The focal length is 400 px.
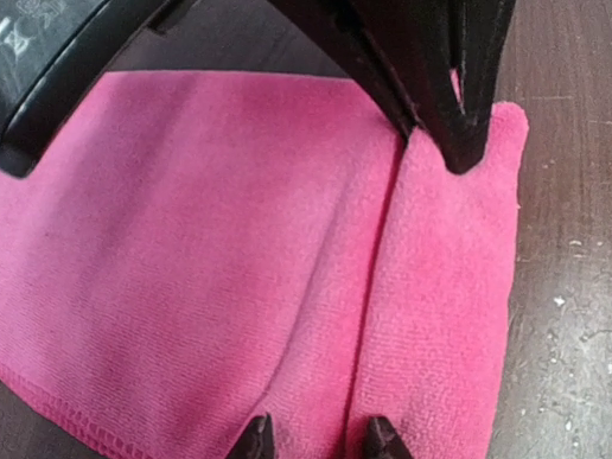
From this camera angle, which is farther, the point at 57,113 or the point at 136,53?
the point at 136,53

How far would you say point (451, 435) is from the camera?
0.275 feet

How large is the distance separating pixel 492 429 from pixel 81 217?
16.7cm

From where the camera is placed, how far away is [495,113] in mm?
122

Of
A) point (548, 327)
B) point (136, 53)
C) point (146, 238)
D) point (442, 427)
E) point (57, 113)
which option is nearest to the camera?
point (57, 113)

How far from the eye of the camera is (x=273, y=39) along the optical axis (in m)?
0.187

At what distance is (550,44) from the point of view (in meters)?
0.155

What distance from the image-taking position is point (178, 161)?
14.6 cm

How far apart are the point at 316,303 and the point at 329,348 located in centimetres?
1.3

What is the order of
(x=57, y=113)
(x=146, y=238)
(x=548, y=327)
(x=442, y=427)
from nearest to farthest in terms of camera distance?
(x=57, y=113) → (x=442, y=427) → (x=548, y=327) → (x=146, y=238)

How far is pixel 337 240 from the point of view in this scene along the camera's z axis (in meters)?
0.113

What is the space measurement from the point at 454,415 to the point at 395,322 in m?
0.028

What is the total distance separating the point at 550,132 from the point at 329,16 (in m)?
0.103

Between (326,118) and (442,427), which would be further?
(326,118)

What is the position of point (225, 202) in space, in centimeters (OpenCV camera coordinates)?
(-2.7, -0.9, 13.4)

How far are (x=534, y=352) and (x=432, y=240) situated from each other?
51 millimetres

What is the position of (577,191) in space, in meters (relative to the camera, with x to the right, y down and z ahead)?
(0.100, -0.014, 0.123)

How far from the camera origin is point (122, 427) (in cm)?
10.9

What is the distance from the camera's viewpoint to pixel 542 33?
159mm

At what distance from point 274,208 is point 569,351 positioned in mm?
106

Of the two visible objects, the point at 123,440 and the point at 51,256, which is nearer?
the point at 123,440

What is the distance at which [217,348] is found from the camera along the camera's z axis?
0.113 meters

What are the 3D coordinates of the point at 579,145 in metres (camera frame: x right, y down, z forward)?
(0.108, -0.033, 0.131)
